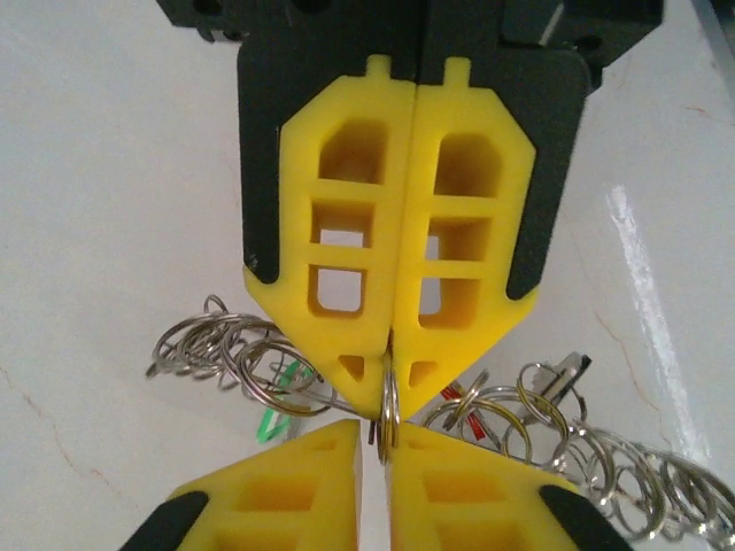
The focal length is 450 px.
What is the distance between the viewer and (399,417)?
0.278ft

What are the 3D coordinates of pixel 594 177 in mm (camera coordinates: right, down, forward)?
(114, -49, 227)

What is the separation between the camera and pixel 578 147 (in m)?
0.233

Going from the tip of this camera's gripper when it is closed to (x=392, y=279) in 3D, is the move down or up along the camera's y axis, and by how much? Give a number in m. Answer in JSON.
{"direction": "up", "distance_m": 0.034}

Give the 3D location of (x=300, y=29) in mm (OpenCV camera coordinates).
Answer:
(-10, -36, 65)

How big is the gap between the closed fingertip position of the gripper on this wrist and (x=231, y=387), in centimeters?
15.5

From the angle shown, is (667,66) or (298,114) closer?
(298,114)

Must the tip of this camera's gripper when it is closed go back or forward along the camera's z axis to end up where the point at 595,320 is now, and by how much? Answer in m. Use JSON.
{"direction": "forward", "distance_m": 0.115}

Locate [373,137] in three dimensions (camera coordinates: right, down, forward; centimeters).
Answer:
(0.1, -2.2, 7.2)

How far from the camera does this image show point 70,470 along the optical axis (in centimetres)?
24.0

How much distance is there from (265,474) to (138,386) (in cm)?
20.9

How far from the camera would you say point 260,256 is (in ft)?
0.250

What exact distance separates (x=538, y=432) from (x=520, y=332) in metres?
0.045

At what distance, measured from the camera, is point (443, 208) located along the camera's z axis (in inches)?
2.88

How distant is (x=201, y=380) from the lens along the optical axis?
0.235 meters

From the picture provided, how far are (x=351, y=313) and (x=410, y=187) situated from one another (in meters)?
0.026

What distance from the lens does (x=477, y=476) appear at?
7.1cm

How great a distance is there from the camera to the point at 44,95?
0.326 m

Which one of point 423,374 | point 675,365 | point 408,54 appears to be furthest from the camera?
point 675,365

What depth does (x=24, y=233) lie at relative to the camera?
0.293 m

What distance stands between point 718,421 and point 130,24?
16.90 inches

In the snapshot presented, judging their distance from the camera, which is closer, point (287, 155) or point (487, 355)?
point (287, 155)

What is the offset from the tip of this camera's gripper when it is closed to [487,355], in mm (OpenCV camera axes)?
(55, 3, 120)

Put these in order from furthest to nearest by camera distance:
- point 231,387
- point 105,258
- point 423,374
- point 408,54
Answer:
point 105,258 > point 231,387 > point 423,374 > point 408,54

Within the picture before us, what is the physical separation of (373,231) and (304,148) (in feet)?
0.056

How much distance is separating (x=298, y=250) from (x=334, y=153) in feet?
0.058
